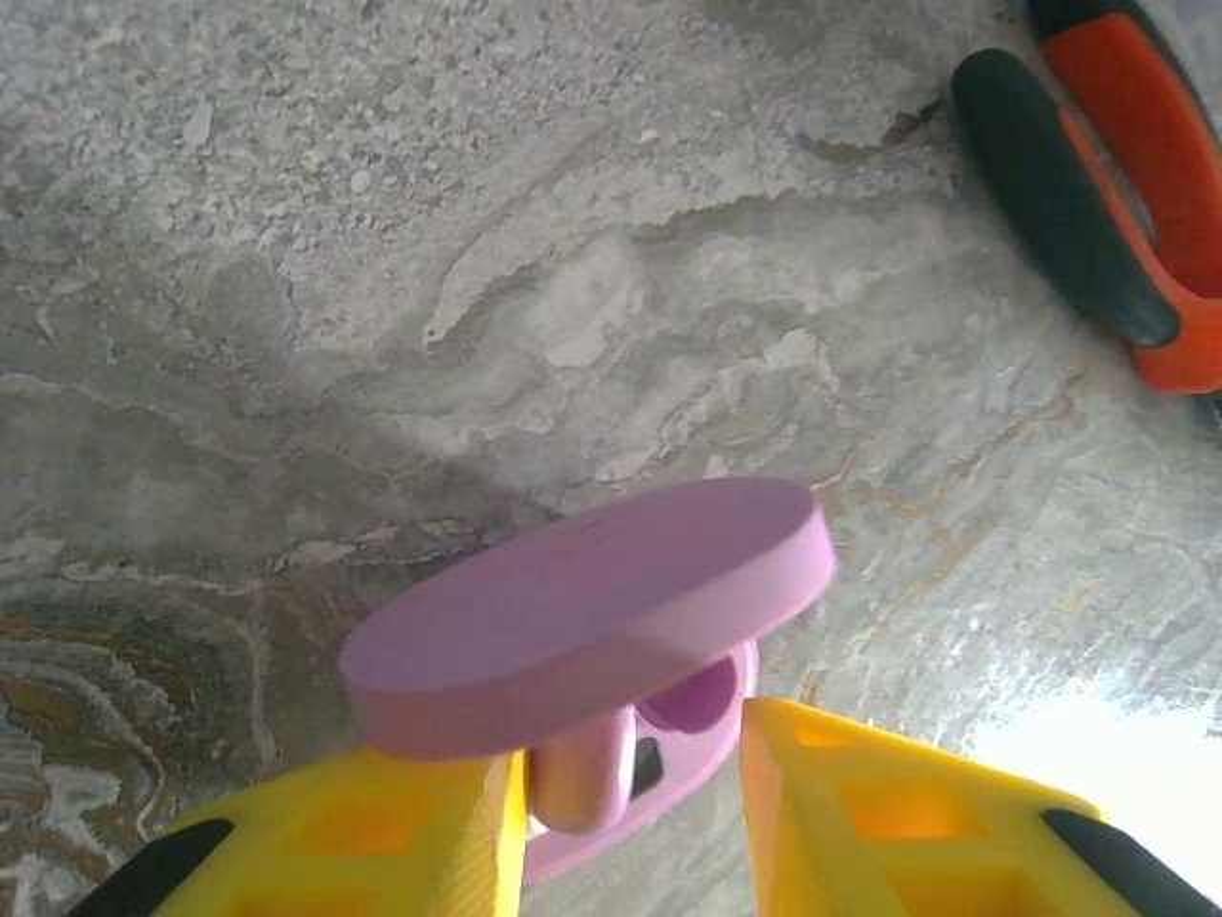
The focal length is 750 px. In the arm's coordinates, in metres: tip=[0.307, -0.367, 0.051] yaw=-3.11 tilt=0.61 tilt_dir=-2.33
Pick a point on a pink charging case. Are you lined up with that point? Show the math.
Pink charging case: pixel (587, 644)
Where the gripper would land, going straight down: (630, 741)
Error right in the image ≈ -0.014 m
Error up in the image ≈ 0.018 m
Image right, in the arm's axes = (cos(yaw), sin(yaw)) = (cos(-3.11), sin(-3.11)) = (-1.000, -0.032)
Image up, in the arm's axes = (-sin(yaw), cos(yaw)) = (0.032, -1.000)
Move = error right × image right + error up × image up = -0.014 × (-1.000, -0.032) + 0.018 × (0.032, -1.000) = (0.015, -0.018) m
Goal = tip + move = (0.307, -0.367) + (0.015, -0.018) = (0.322, -0.385) m
Length of the move = √(0.015² + (-0.018)²) = 0.023 m
Lined up (within 0.02 m)? 0.023 ≥ 0.02, so no
